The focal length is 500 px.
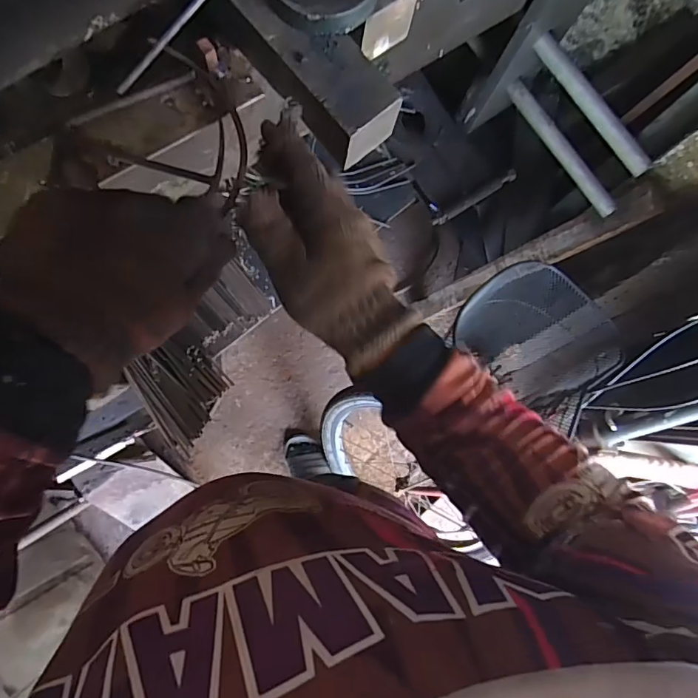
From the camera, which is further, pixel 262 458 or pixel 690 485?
pixel 262 458

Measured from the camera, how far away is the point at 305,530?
1.014 feet

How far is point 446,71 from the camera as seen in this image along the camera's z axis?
37.96 inches

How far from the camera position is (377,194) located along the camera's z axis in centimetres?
98.0

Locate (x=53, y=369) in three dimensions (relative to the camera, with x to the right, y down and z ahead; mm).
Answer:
(-144, 10, 243)

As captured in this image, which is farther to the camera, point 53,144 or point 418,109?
point 418,109

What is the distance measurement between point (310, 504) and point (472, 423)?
4.90 inches

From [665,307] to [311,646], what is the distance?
37.31 inches

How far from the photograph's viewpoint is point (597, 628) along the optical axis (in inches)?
8.24

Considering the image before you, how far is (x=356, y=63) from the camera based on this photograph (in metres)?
0.346

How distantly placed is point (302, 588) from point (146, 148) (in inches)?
12.50

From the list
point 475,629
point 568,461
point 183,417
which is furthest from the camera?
point 183,417

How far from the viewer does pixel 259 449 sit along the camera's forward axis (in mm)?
1288

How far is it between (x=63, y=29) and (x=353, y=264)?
1.522ft

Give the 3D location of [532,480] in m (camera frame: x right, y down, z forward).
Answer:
(0.118, 0.085, 0.323)

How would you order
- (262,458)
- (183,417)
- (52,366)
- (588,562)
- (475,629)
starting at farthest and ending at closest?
(262,458) > (183,417) > (588,562) > (52,366) > (475,629)

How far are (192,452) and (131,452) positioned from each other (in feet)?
0.774

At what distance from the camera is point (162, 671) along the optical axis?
0.728 ft

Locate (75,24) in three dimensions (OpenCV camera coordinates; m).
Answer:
(-0.291, -0.346, 0.533)

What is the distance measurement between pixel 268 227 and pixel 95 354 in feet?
0.410

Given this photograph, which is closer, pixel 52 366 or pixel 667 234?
pixel 52 366

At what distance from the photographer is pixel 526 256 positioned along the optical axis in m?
1.049

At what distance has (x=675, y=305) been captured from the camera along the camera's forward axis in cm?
91.0
